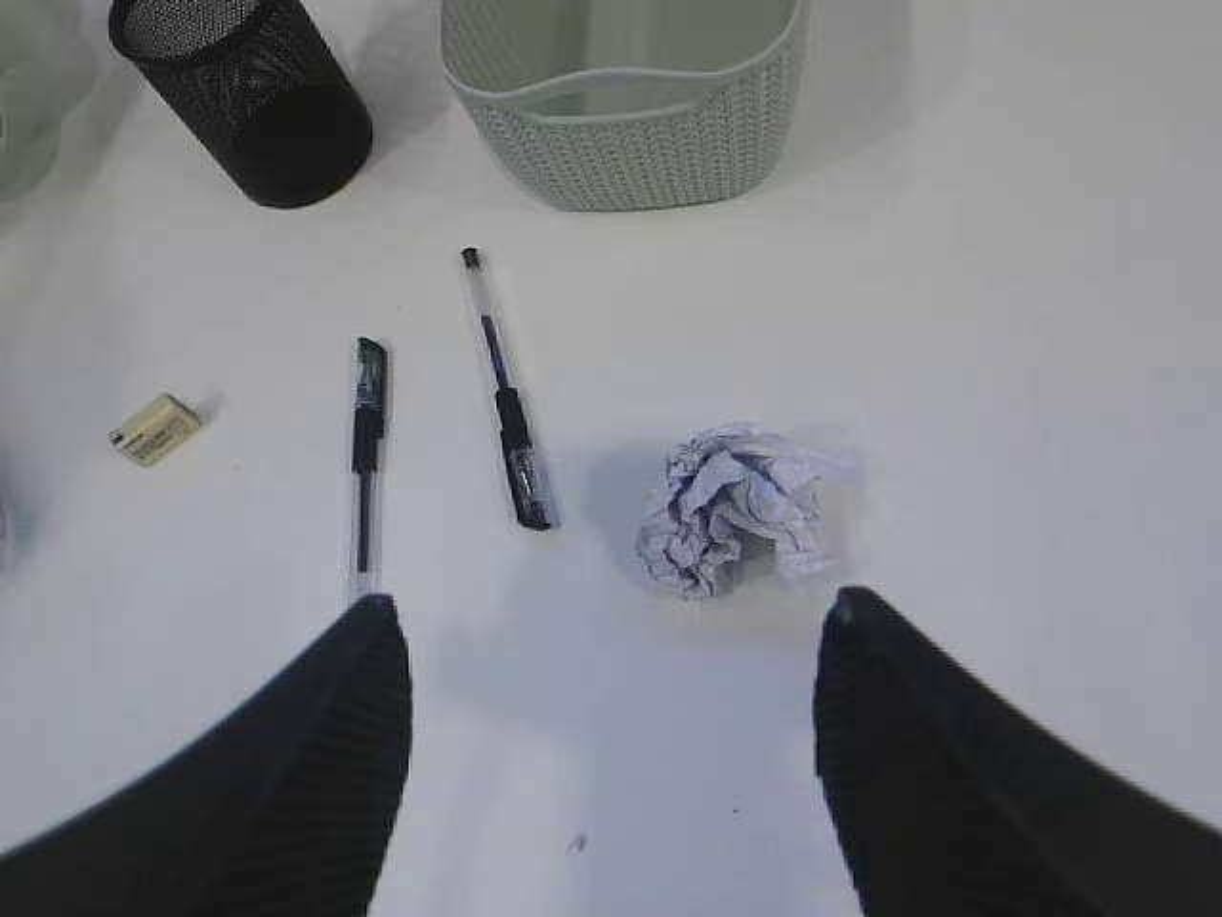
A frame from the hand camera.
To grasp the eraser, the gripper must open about 24 mm.
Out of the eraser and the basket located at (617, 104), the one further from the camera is the eraser.
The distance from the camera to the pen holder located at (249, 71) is 420 mm.
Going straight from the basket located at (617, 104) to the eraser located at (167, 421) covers 247 mm.
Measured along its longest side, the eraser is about 35 mm.
